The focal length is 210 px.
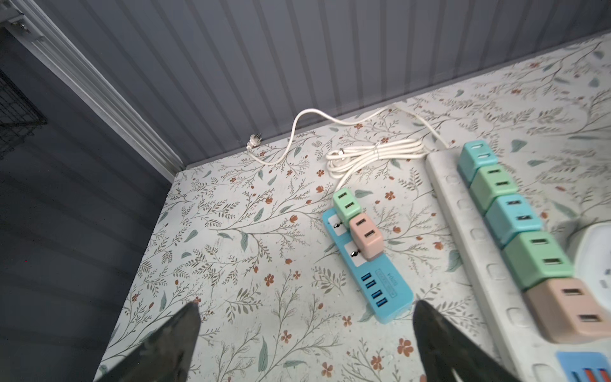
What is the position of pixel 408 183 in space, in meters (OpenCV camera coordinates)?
(0.176, -0.013, 0.370)

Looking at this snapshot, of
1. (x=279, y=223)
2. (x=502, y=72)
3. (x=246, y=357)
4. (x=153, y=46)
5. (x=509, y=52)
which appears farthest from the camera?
(x=509, y=52)

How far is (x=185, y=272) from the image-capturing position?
1.286 feet

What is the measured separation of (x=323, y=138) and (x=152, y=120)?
42.9 cm

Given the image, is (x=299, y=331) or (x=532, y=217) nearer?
(x=532, y=217)

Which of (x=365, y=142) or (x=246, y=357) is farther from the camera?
(x=365, y=142)

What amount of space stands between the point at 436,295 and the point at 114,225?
0.59 metres

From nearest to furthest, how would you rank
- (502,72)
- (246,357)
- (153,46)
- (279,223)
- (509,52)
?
(246,357)
(279,223)
(153,46)
(502,72)
(509,52)

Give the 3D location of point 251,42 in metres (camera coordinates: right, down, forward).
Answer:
(-0.111, -0.283, 0.436)

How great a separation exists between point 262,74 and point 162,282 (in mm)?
443

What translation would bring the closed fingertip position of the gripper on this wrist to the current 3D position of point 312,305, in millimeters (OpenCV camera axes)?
(10, 98, 204)

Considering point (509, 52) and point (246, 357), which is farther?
point (509, 52)

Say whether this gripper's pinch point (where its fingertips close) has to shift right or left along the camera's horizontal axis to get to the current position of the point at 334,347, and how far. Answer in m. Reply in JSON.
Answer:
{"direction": "right", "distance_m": 0.036}

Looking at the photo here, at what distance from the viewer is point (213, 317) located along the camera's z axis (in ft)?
1.08

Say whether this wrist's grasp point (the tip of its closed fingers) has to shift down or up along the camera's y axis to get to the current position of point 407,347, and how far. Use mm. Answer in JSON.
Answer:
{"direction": "down", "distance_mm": 116}

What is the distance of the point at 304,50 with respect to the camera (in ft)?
1.49

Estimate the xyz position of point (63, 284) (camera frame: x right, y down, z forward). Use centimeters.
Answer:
(-39.2, 14.1, 34.5)

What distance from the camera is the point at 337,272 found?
316 millimetres

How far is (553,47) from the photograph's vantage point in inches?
18.08

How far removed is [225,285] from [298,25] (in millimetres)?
470

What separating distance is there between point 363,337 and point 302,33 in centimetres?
50.1

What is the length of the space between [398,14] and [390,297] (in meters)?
0.48

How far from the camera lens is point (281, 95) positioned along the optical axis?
1.708 feet

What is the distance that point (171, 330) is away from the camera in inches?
3.02

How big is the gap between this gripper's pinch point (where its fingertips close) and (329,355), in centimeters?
21.6

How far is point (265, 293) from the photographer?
0.33 m

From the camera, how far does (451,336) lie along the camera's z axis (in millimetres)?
70
